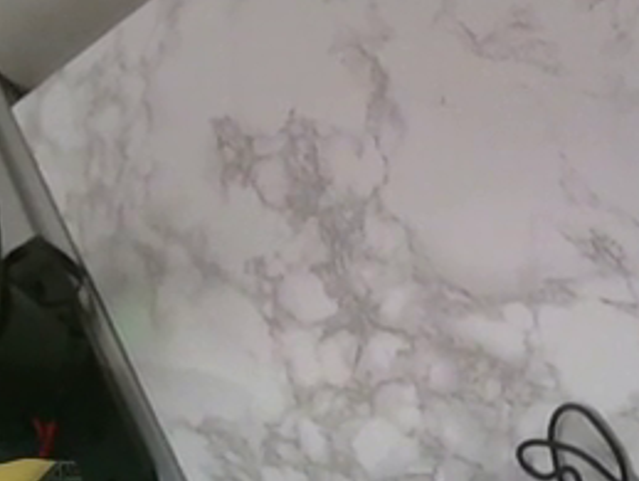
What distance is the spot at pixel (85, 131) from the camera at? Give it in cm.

About 65.7 centimetres.

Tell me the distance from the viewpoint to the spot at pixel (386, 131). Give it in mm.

About 530 millimetres.

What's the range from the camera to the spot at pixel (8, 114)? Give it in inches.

About 28.0 inches.

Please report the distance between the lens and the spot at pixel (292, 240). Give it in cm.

About 51.9 centimetres.

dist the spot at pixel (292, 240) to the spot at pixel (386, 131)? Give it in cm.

About 7.9 centimetres.

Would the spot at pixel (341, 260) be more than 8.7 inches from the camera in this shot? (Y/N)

Y.

